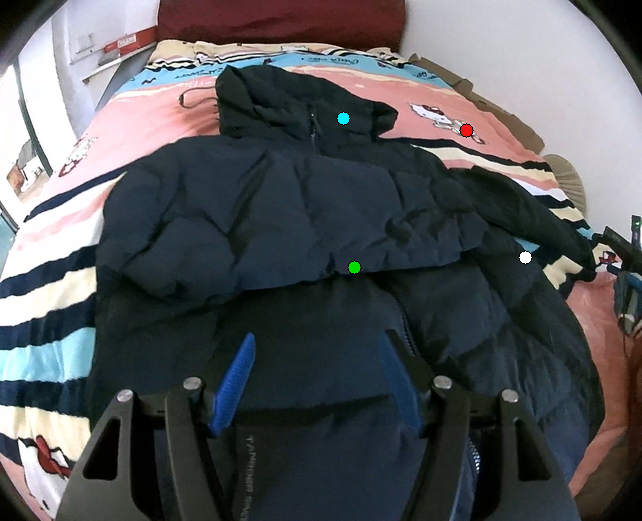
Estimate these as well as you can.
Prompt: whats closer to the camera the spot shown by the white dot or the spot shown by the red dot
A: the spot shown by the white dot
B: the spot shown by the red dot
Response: A: the spot shown by the white dot

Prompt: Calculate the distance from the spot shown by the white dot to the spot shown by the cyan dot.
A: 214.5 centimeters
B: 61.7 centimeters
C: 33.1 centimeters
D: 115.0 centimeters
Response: C: 33.1 centimeters

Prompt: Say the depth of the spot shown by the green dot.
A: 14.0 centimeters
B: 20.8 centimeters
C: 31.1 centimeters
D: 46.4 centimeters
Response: B: 20.8 centimeters

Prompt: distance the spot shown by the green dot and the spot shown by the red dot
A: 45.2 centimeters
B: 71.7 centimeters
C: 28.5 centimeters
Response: B: 71.7 centimeters

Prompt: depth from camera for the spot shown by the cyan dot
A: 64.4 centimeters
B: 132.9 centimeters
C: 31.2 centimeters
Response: C: 31.2 centimeters

